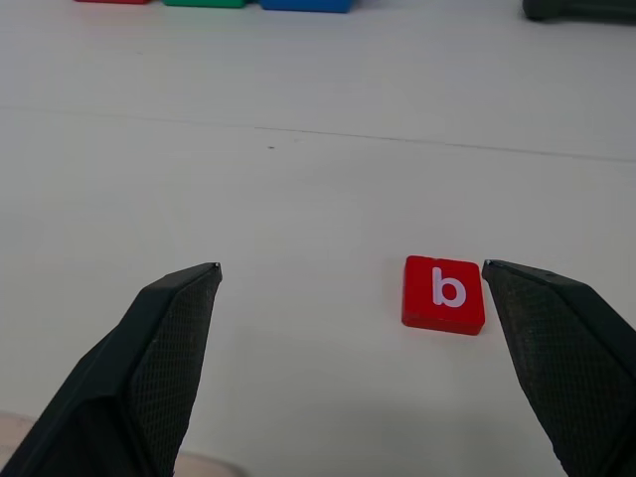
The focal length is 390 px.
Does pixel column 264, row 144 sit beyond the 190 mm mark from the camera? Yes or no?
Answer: yes
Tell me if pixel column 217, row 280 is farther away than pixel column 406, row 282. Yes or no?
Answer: no
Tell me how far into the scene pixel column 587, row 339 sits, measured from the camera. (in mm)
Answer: 66
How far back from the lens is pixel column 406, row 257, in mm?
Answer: 178
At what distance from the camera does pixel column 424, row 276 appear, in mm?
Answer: 170
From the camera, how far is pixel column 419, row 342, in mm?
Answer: 157
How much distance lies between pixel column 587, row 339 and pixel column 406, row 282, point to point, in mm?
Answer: 103
